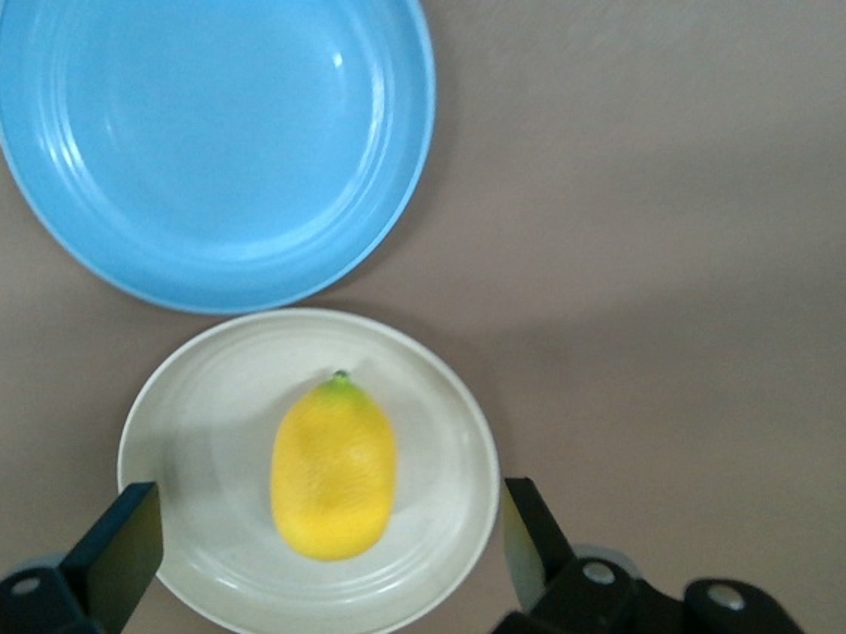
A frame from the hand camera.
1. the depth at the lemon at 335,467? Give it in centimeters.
Roughly 25.3 centimeters.
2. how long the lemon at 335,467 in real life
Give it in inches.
Around 3.2 inches, longest side.
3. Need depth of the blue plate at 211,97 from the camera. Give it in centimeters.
26.6 centimeters, roughly.
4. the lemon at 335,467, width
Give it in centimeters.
5.7 centimeters
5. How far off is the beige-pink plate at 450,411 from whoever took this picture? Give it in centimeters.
Somewhere near 29.0 centimeters.
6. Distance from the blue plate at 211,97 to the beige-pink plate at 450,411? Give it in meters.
Close to 0.190 meters.
